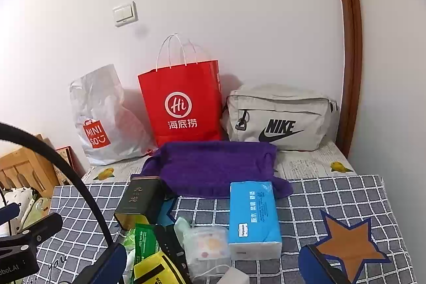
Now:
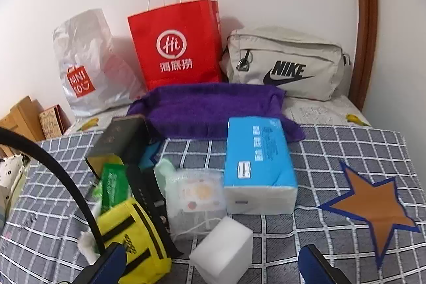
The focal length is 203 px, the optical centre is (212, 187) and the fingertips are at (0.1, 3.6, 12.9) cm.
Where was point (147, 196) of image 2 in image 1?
[171, 249]
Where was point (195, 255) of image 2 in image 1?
out of view
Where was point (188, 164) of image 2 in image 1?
[199, 220]
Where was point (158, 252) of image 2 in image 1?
out of view
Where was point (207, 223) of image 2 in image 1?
[217, 268]
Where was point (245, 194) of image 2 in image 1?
[244, 248]
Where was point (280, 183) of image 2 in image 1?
[269, 239]
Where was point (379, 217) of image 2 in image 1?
[351, 256]
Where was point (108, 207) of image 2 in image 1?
[141, 257]
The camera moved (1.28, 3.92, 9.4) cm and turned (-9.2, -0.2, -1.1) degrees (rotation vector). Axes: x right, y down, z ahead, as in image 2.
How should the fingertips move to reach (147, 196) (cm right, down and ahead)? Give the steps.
In image 1: (171, 249)
Lens distortion: small
With the camera's turn undone = (171, 249) rotated by (9.2, 0.2, 1.1) degrees = (172, 214)
Shift in x = 172 - 147 = 25 px
Pixels from centre = 172 - 212 = -40 px
Depth = (focal length · move right - pixels from centre · move ahead) / shift = (203 · 1.28 - (-40) · 9.4) / 25 = (259.84 - (-376)) / 25 = 635.84 / 25 = 25.4 cm
Right of the camera ≈ -8.6 cm
Down from the camera ≈ 1.2 cm
From the fingertips = (right, down, depth) - fingertips = (-8.6, 1.2, 25.4) - (0.1, 3.6, 12.9) = (-8.7, -2.4, 12.5) cm
Would the fingertips close on that exact spot? no
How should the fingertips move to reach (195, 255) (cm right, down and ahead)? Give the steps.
In image 1: out of view, so can't triangulate
Depth by eye ≈ 15.8 cm
Right of the camera ≈ -1.4 cm
Down from the camera ≈ 5.6 cm
From the fingertips = (right, down, depth) - fingertips = (-1.4, 5.6, 15.8) - (0.1, 3.6, 12.9) = (-1.5, 2.0, 2.9) cm
Would the fingertips close on that exact spot? no
